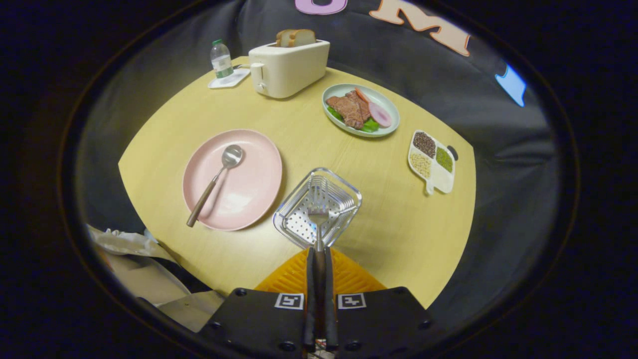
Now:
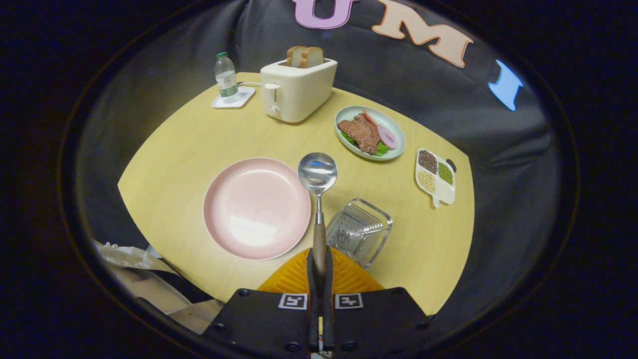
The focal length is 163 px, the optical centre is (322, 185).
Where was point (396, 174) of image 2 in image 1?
[385, 152]
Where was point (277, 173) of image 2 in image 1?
[255, 144]
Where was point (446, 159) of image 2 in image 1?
[447, 145]
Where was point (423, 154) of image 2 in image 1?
[420, 136]
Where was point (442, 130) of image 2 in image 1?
[445, 116]
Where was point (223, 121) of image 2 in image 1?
[216, 100]
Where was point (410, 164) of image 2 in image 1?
[403, 144]
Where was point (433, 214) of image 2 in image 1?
[426, 201]
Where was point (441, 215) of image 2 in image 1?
[436, 204]
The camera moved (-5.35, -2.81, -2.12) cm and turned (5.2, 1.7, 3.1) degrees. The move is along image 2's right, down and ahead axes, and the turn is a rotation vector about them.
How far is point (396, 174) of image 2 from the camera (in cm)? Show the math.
Match in image 1: (385, 152)
Lens distortion: too large to triangulate
Estimated depth ≈ 36.8 cm
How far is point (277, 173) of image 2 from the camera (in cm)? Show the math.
Match in image 1: (255, 144)
Lens distortion: too large to triangulate
Estimated depth ≈ 31.8 cm
